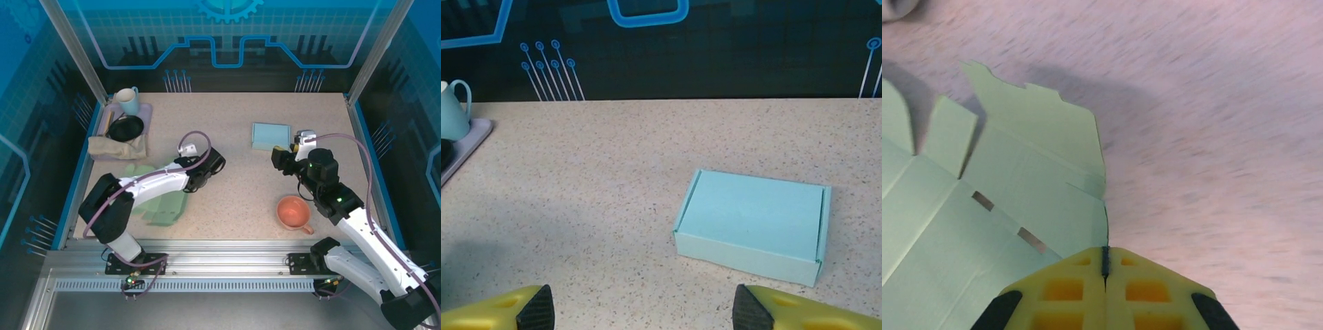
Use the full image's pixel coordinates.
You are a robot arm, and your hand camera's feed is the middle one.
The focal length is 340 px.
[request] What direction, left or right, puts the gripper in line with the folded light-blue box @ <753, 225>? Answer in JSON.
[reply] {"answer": "right"}
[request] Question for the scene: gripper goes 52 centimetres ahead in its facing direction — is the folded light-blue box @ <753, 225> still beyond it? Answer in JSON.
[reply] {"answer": false}
